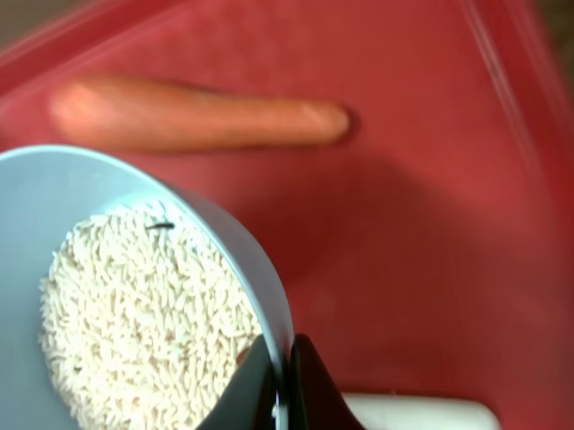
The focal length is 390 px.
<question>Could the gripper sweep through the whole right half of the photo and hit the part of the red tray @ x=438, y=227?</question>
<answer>Yes.</answer>
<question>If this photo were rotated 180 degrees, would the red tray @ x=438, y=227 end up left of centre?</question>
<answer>Yes.</answer>
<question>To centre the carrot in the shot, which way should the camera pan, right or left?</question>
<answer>Left.</answer>
